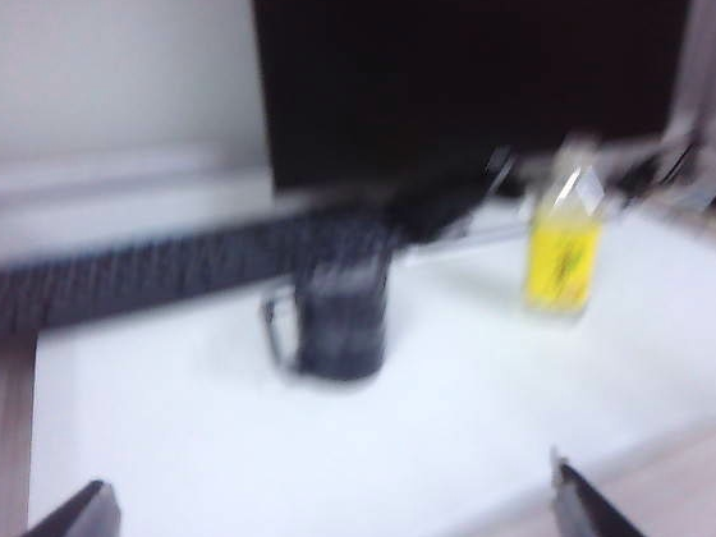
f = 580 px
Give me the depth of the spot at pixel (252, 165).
around 68.6 cm
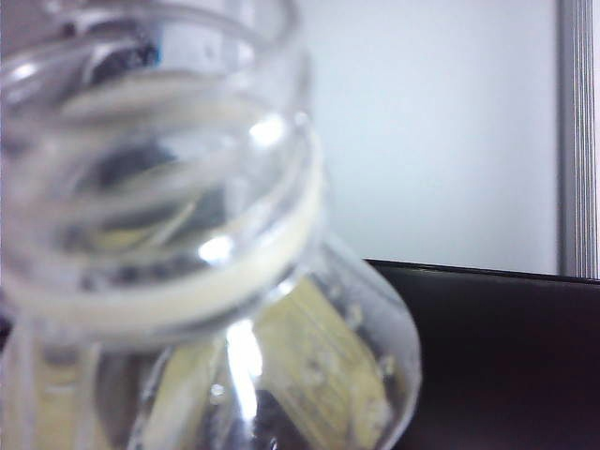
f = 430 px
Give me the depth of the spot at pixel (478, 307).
around 20.5 cm
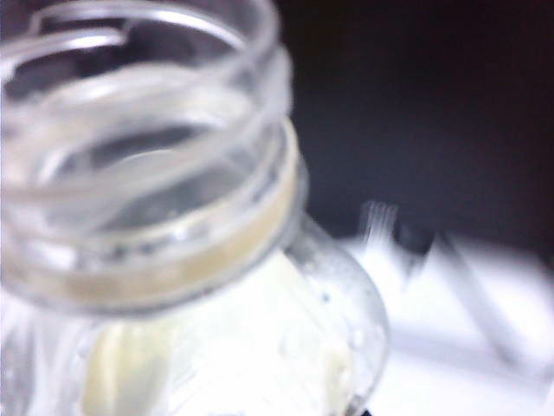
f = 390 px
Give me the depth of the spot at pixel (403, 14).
around 16.6 cm
